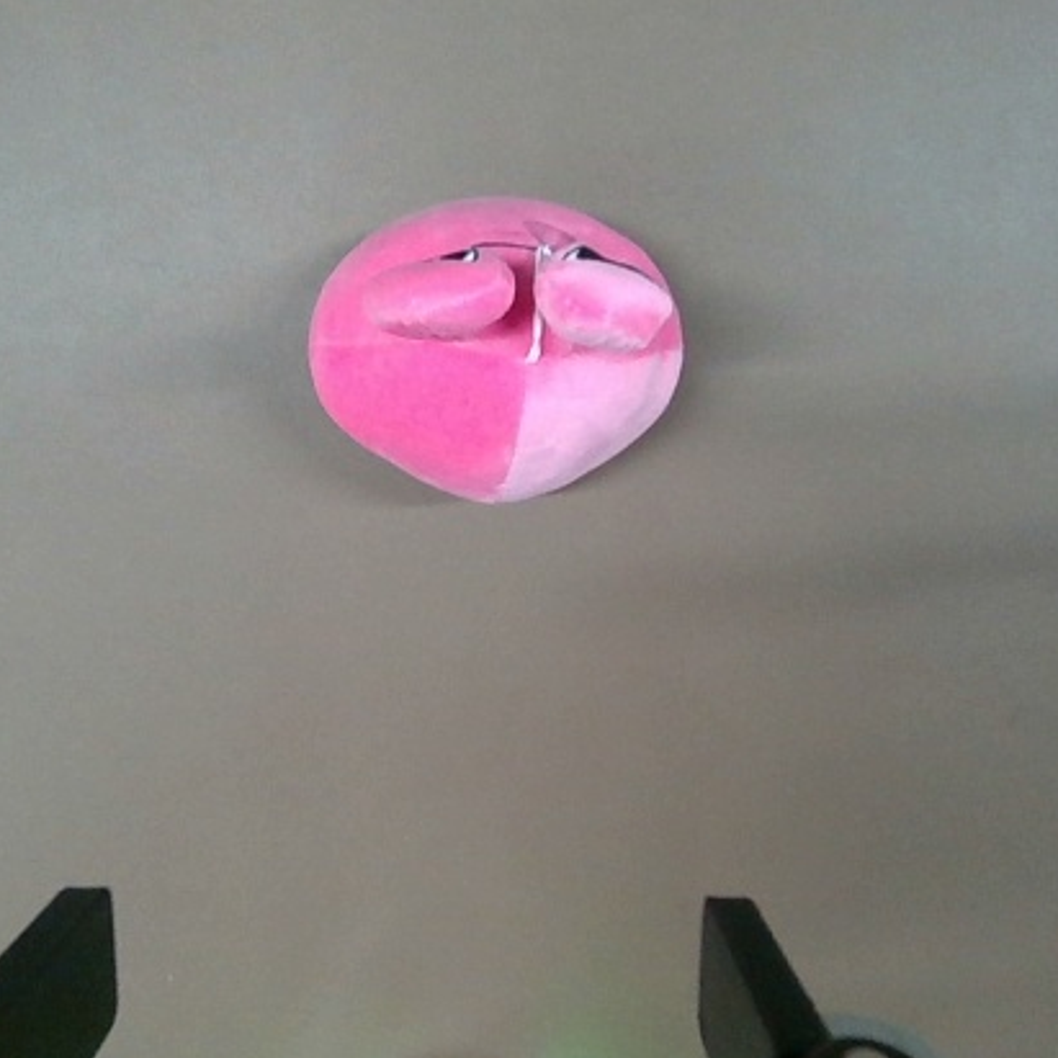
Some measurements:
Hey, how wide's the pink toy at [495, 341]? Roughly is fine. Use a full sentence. For the pink toy at [495, 341], the width is 170 mm.
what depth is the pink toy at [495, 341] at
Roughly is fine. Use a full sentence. The distance from the camera to the pink toy at [495, 341] is 432 mm.
